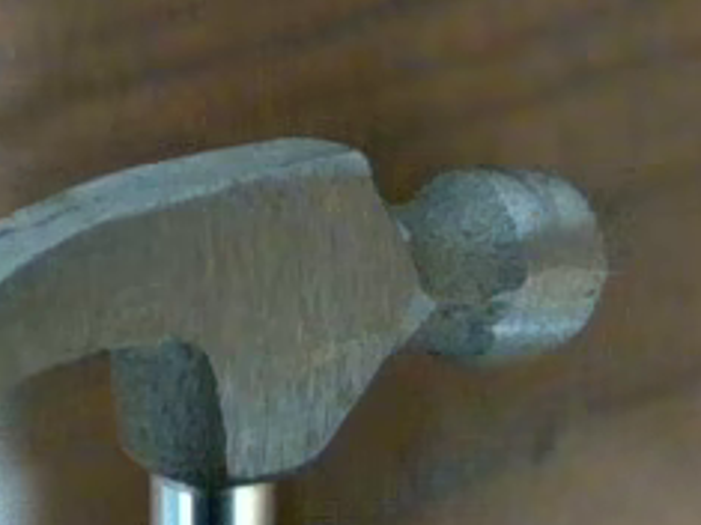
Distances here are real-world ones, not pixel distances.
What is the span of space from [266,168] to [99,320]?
0.054 feet

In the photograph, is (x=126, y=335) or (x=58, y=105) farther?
(x=58, y=105)

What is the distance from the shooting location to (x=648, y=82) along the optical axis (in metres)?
0.093

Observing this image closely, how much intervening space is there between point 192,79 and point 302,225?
0.082ft

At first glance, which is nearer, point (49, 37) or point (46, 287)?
point (46, 287)

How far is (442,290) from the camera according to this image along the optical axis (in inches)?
3.22

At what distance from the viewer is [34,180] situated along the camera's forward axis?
89mm

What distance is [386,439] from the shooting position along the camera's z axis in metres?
0.096

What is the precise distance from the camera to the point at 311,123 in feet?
0.298

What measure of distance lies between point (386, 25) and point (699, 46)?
2.8 cm

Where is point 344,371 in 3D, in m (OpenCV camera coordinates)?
(-0.001, 0.008, 0.076)

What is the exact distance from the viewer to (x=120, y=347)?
0.225ft

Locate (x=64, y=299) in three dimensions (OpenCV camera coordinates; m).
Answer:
(-0.020, 0.003, 0.066)

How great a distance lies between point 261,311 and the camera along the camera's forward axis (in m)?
0.072

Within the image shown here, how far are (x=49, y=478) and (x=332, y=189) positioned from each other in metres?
0.045

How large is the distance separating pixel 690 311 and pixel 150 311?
0.054 meters

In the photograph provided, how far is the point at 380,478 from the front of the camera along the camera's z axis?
9.6cm

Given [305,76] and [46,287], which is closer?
[46,287]

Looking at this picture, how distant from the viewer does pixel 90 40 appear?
0.289 feet

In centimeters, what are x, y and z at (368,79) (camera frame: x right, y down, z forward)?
(0.1, -1.7, 9.1)
